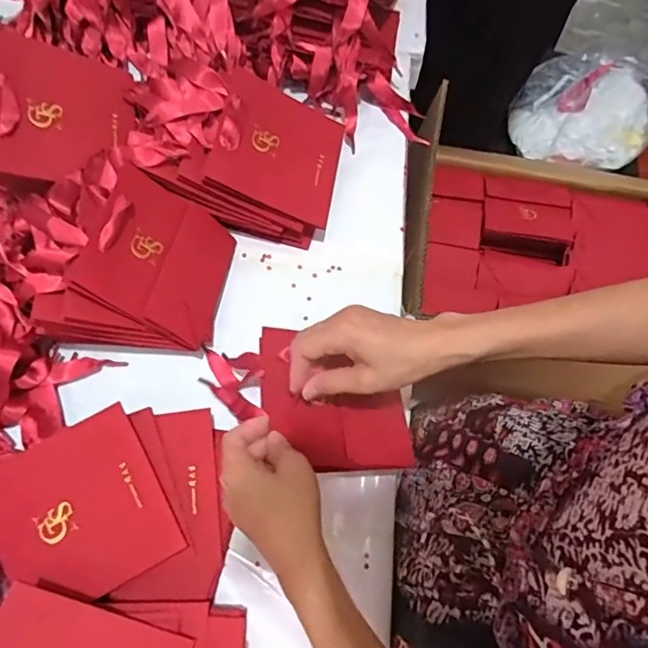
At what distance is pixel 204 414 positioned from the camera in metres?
0.491

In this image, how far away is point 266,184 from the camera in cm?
53.6

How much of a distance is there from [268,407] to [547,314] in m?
0.250

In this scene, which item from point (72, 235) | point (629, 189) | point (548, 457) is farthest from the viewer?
point (629, 189)

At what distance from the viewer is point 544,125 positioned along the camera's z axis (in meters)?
1.059

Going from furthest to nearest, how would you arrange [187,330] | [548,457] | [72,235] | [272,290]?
[272,290], [187,330], [72,235], [548,457]

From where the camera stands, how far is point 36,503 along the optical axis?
1.441 ft

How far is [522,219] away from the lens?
0.832m

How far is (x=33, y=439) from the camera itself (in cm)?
47.9

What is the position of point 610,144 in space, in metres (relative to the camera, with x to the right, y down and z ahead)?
(0.566, -0.353, 1.017)

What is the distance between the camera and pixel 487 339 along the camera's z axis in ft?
1.320

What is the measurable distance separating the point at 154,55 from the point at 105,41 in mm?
72

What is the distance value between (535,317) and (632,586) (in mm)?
218

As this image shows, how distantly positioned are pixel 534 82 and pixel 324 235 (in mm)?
816

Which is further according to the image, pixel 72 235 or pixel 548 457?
pixel 72 235

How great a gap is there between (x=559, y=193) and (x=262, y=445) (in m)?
0.686

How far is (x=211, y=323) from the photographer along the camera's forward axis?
54.0cm

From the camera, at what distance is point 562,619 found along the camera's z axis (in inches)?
9.82

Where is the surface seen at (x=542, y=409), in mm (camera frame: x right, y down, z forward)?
(208, 81, 490)

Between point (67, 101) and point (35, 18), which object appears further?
point (35, 18)

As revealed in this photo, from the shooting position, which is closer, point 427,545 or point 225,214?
point 427,545

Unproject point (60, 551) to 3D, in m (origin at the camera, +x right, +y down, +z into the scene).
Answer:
(-0.220, 0.190, 0.430)

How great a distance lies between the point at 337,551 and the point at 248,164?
392 millimetres
